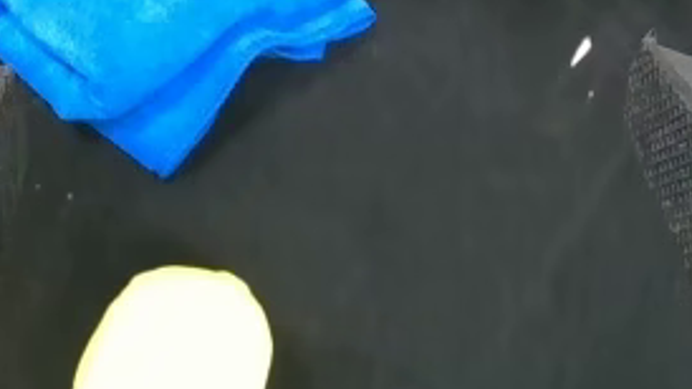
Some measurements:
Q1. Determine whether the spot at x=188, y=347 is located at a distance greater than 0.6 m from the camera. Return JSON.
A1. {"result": false}

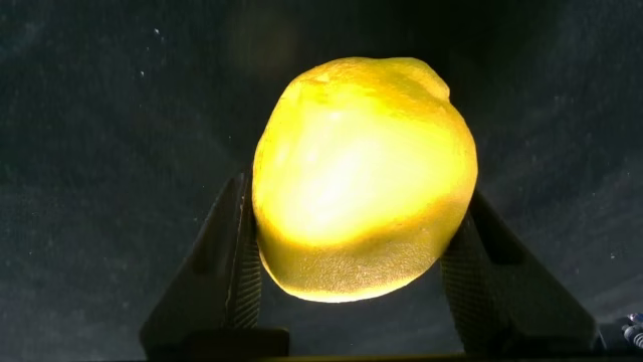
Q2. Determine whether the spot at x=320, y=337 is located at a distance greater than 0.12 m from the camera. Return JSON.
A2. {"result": true}

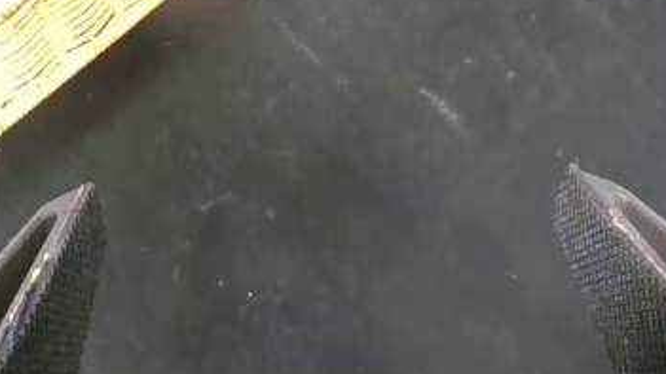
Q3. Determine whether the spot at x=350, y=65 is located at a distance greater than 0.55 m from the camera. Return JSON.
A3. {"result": false}

